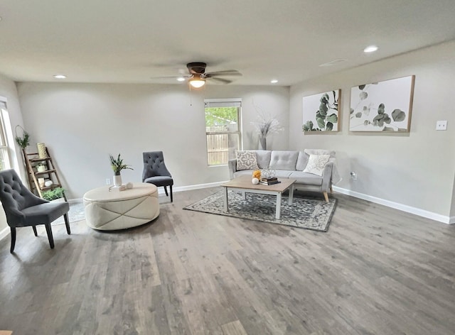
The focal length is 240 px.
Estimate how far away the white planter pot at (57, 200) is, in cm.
435.5
